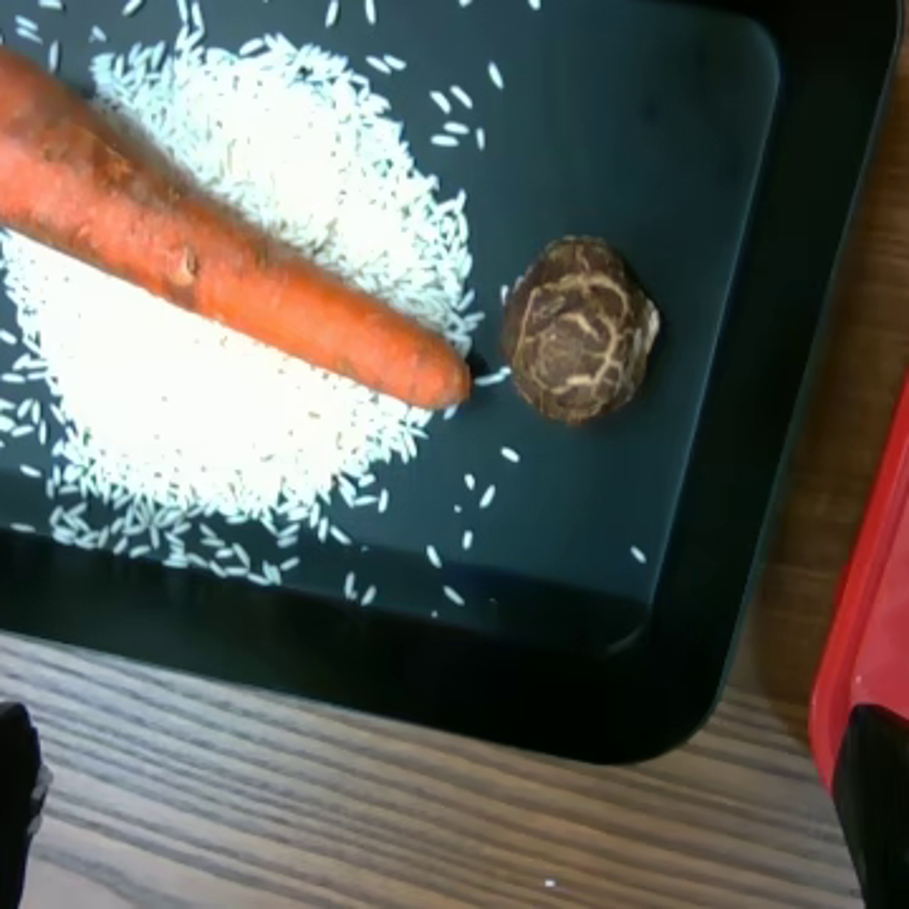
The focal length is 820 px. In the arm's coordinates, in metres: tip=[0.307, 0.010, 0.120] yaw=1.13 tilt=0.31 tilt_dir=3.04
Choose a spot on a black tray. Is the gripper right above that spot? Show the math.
Black tray: pixel (672, 152)
Spot straight below the gripper: (492, 505)
Gap right in the image ~ 0.042 m
Gap up in the image ~ 0.089 m
Image right, in the arm's axes = (cos(yaw), sin(yaw)) = (cos(1.13), sin(1.13)) = (0.427, 0.904)
Image up, in the arm's axes = (-sin(yaw), cos(yaw)) = (-0.904, 0.427)
Move = gap right * image right + gap up * image up = 0.042 * (0.427, 0.904) + 0.089 * (-0.904, 0.427) = (-0.063, 0.076) m
Goal = tip + move = (0.307, 0.010) + (-0.063, 0.076) = (0.244, 0.086) m
Distance to move = sqrt((-0.063)**2 + 0.076**2) = 0.099 m
Lined up (within 0.02 m)? 0.099 >= 0.02, so no
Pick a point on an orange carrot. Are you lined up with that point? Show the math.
Orange carrot: pixel (165, 228)
Spot straight below the gripper: (492, 505)
Gap right in the image ~ -0.074 m
Gap up in the image ~ 0.069 m
Image right, in the arm's axes = (cos(yaw), sin(yaw)) = (cos(1.13), sin(1.13)) = (0.427, 0.904)
Image up, in the arm's axes = (-sin(yaw), cos(yaw)) = (-0.904, 0.427)
Move = gap right * image right + gap up * image up = -0.074 * (0.427, 0.904) + 0.069 * (-0.904, 0.427) = (-0.094, -0.037) m
Goal = tip + move = (0.307, 0.010) + (-0.094, -0.037) = (0.213, -0.027) m
Distance to move = sqrt((-0.094)**2 + (-0.037)**2) = 0.101 m
Lined up (within 0.02 m)? 0.101 >= 0.02, so no
